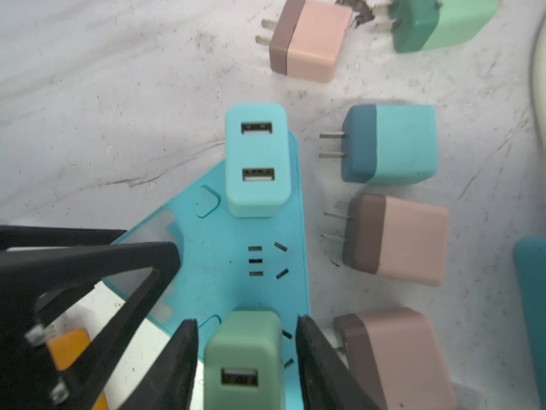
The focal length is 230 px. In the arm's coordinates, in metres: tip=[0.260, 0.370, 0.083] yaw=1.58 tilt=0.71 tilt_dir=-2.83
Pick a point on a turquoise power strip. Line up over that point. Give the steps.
Turquoise power strip: pixel (222, 262)
Where the gripper would land: (242, 330)
Error right in the picture ≈ -0.018 m
Error up in the picture ≈ 0.024 m
Picture right, in the arm's axes = (cos(yaw), sin(yaw)) = (cos(1.58), sin(1.58)) = (-0.009, 1.000)
Picture up, in the arm's axes = (-sin(yaw), cos(yaw)) = (-1.000, -0.009)
Move = error right × picture right + error up × picture up = -0.018 × (-0.009, 1.000) + 0.024 × (-1.000, -0.009) = (-0.024, -0.018) m
Goal = tip + move = (0.260, 0.370) + (-0.024, -0.018) = (0.236, 0.352) m
Length of the move = √((-0.024)² + (-0.018)²) = 0.030 m
Lined up before the move (within 0.02 m)? 0.030 ≥ 0.02, so no
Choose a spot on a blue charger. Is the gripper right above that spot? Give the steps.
Blue charger: pixel (388, 144)
Where the gripper would land: (242, 330)
Error right in the picture ≈ 0.076 m
Error up in the picture ≈ 0.084 m
Picture right, in the arm's axes = (cos(yaw), sin(yaw)) = (cos(1.58), sin(1.58)) = (-0.009, 1.000)
Picture up, in the arm's axes = (-sin(yaw), cos(yaw)) = (-1.000, -0.009)
Move = error right × picture right + error up × picture up = 0.076 × (-0.009, 1.000) + 0.084 × (-1.000, -0.009) = (-0.085, 0.075) m
Goal = tip + move = (0.260, 0.370) + (-0.085, 0.075) = (0.175, 0.445) m
Length of the move = √((-0.085)² + 0.075²) = 0.113 m
Lined up (within 0.02 m)? 0.113 ≥ 0.02, so no
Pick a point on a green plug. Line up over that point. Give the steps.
Green plug: pixel (242, 341)
Where the gripper would land: (242, 330)
Error right in the picture ≈ 0.004 m
Error up in the picture ≈ 0.002 m
Picture right, in the arm's axes = (cos(yaw), sin(yaw)) = (cos(1.58), sin(1.58)) = (-0.009, 1.000)
Picture up, in the arm's axes = (-sin(yaw), cos(yaw)) = (-1.000, -0.009)
Move = error right × picture right + error up × picture up = 0.004 × (-0.009, 1.000) + 0.002 × (-1.000, -0.009) = (-0.002, 0.004) m
Goal = tip + move = (0.260, 0.370) + (-0.002, 0.004) = (0.258, 0.374) m
Length of the move = √((-0.002)² + 0.004²) = 0.004 m
Lined up before the move (within 0.02 m)? 0.004 < 0.02, so yes
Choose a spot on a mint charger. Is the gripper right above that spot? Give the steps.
Mint charger: pixel (442, 21)
Where the gripper would land: (242, 330)
Error right in the picture ≈ 0.114 m
Error up in the picture ≈ 0.154 m
Picture right, in the arm's axes = (cos(yaw), sin(yaw)) = (cos(1.58), sin(1.58)) = (-0.009, 1.000)
Picture up, in the arm's axes = (-sin(yaw), cos(yaw)) = (-1.000, -0.009)
Move = error right × picture right + error up × picture up = 0.114 × (-0.009, 1.000) + 0.154 × (-1.000, -0.009) = (-0.155, 0.113) m
Goal = tip + move = (0.260, 0.370) + (-0.155, 0.113) = (0.105, 0.483) m
Length of the move = √((-0.155)² + 0.113²) = 0.192 m
Lined up (within 0.02 m)? 0.192 ≥ 0.02, so no
